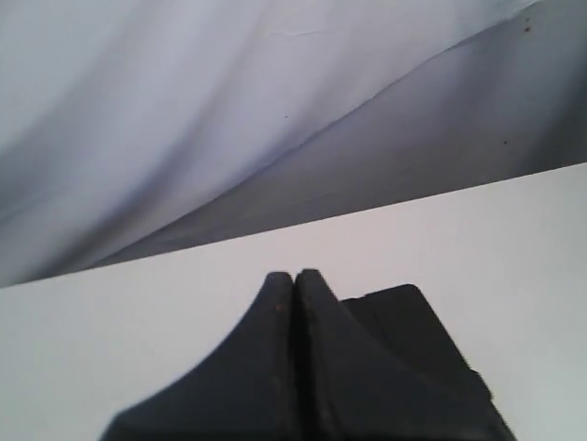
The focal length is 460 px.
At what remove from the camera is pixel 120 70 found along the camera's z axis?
2.571 ft

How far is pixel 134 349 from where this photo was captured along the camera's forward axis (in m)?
0.58

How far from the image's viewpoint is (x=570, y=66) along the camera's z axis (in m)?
1.00

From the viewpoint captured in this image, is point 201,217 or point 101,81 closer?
point 101,81

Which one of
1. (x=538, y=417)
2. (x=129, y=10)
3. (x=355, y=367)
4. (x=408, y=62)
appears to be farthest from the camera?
(x=408, y=62)

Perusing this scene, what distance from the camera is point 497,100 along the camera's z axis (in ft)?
3.33

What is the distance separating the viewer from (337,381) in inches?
2.68

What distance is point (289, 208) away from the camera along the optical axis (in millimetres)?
1062

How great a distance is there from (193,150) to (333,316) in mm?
855

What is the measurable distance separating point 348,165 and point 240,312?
52.3 cm

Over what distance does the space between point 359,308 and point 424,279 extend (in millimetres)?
139

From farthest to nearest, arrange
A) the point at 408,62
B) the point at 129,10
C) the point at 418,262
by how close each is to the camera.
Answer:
the point at 408,62 > the point at 129,10 > the point at 418,262

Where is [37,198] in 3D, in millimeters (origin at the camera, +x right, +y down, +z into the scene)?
(-485, -42, 882)

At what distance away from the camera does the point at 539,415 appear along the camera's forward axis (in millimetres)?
462

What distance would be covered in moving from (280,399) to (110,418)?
520 millimetres

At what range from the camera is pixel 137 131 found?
851 millimetres

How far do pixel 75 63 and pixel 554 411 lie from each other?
812mm

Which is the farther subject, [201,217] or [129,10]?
[201,217]

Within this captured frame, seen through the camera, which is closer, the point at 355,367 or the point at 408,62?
the point at 355,367

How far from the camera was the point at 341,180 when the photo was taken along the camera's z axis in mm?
1048

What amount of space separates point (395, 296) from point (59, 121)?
0.65 meters

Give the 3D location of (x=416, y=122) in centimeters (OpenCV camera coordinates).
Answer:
(26.7, -21.3, 100.3)

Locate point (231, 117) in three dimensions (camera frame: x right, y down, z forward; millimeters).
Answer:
(-119, -198, 886)
